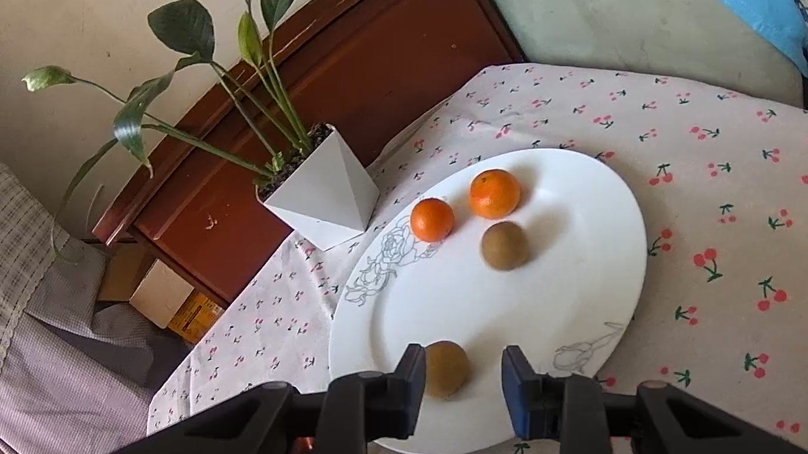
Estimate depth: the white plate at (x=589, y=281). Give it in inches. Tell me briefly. Roughly 8.1 inches from the viewpoint.
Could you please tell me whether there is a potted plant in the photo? Yes, there is a leafy green plant in a pot.
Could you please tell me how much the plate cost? I'm sorry, but I can't tell the plate's price from a photo.
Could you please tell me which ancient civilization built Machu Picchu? Machu Picchu was built by the Inca civilization.
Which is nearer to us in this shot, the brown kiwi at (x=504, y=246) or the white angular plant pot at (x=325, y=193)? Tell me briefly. The brown kiwi, it seems.
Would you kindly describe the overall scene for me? A white plate holding two orange citrus fruits and two round brown fruits sits on a cloth with a cherry pattern. A leafy plant in a white angular pot stands nearby, in front of a reddish-brown wooden panel. The dark jaws of a gripper reach in from the bottom of the view.
